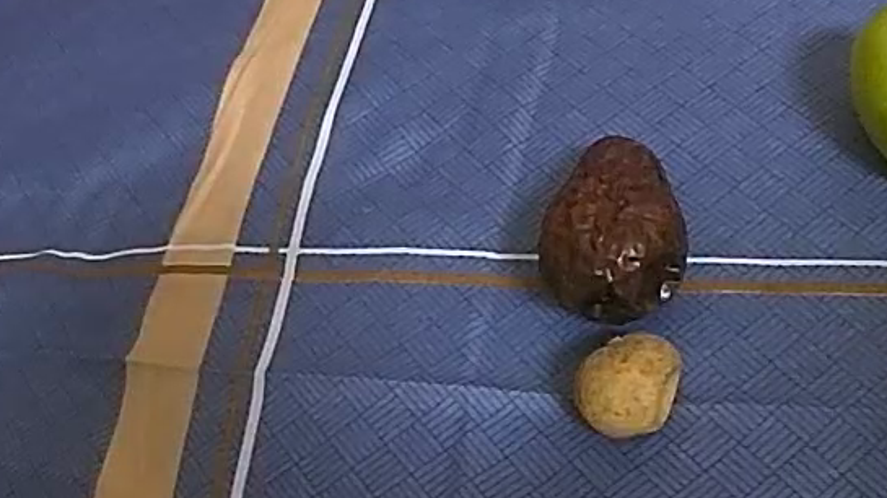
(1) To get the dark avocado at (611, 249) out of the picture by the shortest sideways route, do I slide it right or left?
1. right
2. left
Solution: 1
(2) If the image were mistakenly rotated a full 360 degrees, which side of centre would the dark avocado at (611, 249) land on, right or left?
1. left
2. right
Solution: 2
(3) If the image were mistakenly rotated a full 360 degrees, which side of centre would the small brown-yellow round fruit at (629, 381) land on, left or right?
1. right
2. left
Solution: 1
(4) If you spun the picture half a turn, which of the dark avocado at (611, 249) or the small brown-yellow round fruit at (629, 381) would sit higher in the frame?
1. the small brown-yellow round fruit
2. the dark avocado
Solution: 1
